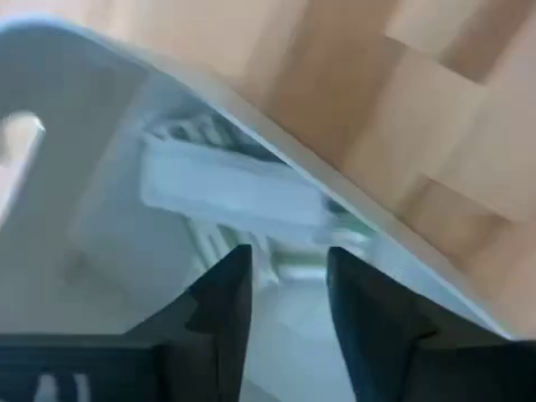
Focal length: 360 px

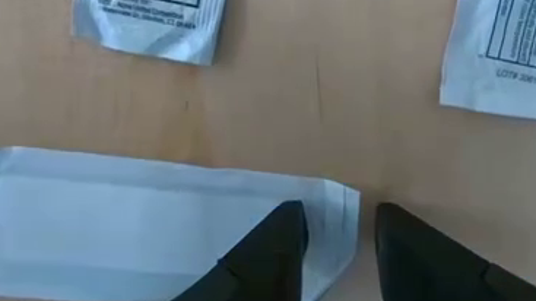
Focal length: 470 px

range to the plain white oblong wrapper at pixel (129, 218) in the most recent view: 9.9 centimeters
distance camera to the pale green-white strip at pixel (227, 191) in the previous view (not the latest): 16.2 centimeters
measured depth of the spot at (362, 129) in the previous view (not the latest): 15.2 centimeters
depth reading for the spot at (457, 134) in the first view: 14.7 centimeters
